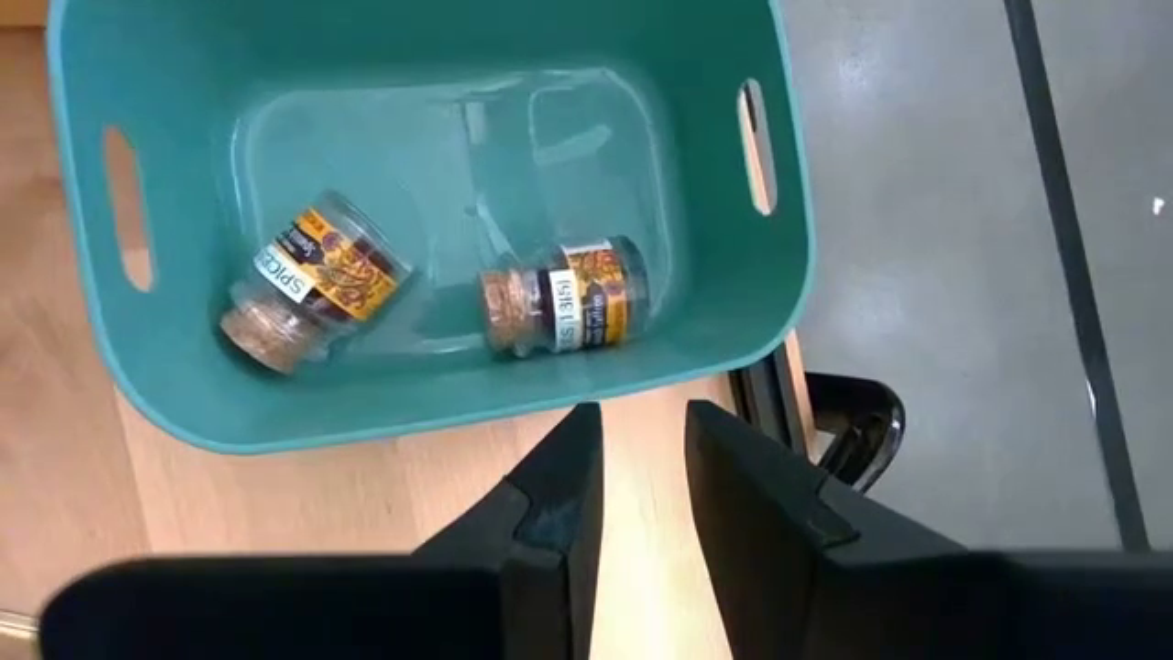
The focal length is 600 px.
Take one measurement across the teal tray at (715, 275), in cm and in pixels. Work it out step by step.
Actual size: about 20.7 cm
Edges: (76, 227), (812, 227)
Apparent size = 812 - 76 = 736 px
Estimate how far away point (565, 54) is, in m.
0.250
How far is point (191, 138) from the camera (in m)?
0.203
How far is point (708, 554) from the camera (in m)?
0.093
